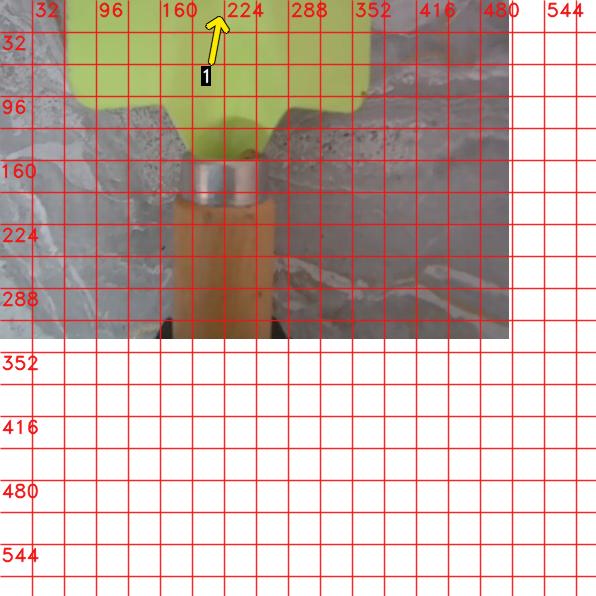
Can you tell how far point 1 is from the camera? 7.1 cm.
